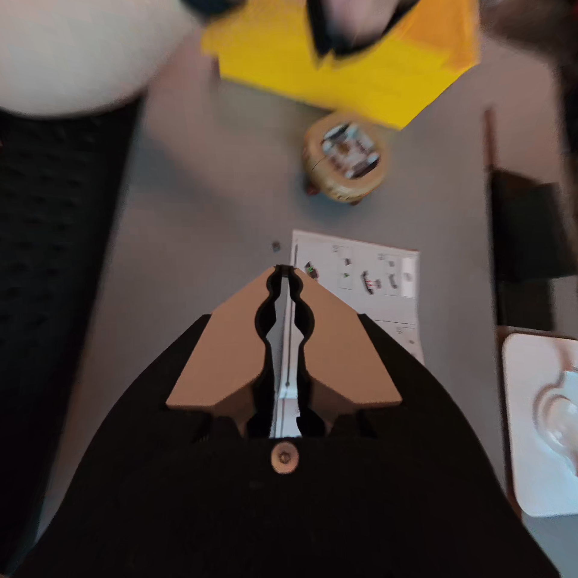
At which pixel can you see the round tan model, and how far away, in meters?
(345,162), 0.277 meters

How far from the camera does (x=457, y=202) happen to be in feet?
1.20

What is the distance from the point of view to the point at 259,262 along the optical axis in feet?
0.93

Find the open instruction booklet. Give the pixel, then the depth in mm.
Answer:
[359, 275], 309 mm

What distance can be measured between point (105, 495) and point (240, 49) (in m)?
0.38

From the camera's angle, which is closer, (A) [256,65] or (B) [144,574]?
(B) [144,574]

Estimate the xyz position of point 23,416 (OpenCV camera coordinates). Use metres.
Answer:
(-0.215, 0.103, 0.196)

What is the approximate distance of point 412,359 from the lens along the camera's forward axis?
7.7cm

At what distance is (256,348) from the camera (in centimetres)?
8.1

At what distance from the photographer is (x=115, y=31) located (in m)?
0.15

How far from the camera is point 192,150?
286mm

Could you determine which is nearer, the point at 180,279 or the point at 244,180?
the point at 180,279

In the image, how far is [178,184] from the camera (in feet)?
0.91

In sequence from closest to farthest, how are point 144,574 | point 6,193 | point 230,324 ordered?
point 144,574, point 230,324, point 6,193

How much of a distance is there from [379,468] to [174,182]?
31.3 cm

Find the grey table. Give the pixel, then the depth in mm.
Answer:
[200, 194], 280 mm

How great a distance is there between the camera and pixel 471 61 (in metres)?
0.26

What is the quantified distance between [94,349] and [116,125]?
230mm

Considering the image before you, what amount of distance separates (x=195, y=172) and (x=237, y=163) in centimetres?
5.2

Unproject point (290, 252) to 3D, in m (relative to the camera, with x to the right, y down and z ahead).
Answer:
(0.001, -0.045, 0.294)
